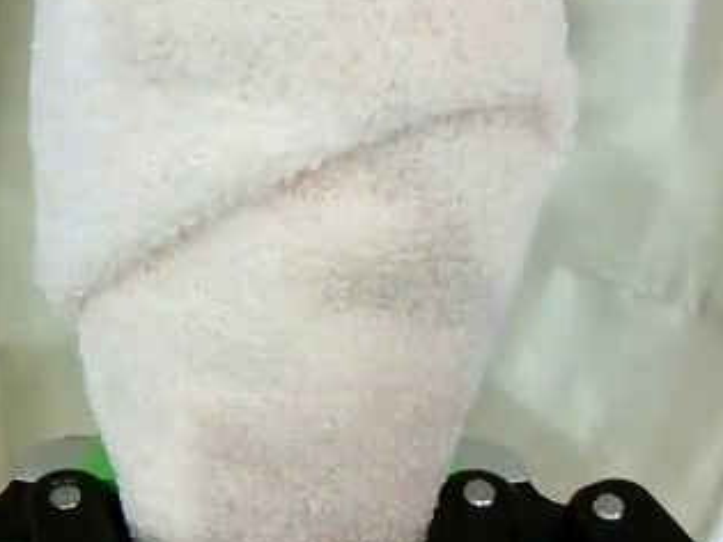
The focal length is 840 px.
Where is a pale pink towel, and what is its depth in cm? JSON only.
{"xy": [294, 214], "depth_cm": 9.2}
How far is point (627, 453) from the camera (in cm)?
24.6
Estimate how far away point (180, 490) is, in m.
0.102
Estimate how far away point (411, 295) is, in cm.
9.7
